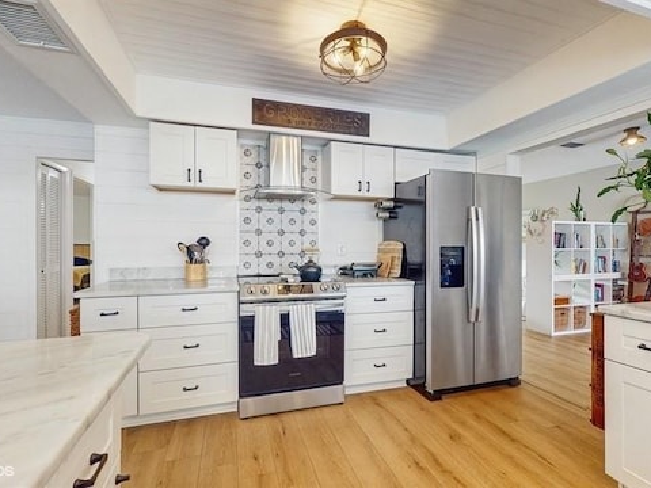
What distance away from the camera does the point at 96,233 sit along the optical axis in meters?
2.98

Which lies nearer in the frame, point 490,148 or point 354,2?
point 354,2

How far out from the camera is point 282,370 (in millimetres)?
2654

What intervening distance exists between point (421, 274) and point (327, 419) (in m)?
1.35

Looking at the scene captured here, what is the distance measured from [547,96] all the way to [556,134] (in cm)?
47

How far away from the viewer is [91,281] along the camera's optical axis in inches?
117

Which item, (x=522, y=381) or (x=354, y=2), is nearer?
(x=354, y=2)

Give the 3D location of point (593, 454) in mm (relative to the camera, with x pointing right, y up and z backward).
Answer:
(1567, -1233, -2060)

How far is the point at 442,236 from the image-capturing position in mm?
2895

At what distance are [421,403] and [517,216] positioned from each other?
1.79 metres

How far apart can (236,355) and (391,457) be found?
1.24 meters

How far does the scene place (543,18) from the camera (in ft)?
6.76

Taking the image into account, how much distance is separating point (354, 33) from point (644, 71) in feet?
5.49

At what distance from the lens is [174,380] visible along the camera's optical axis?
2500mm

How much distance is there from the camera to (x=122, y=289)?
2.51m

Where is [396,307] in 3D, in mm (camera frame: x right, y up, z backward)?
(612, -540, -3039)

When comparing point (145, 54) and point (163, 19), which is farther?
point (145, 54)

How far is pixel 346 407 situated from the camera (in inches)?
108

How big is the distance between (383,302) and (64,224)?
3715 millimetres

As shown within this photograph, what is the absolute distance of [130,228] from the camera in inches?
120

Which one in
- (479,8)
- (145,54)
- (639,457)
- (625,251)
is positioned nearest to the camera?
(639,457)

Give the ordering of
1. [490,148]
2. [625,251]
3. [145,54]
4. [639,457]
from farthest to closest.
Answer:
[625,251] > [490,148] > [145,54] > [639,457]

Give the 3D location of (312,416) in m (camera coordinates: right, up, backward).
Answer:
(-0.09, -1.25, -2.59)
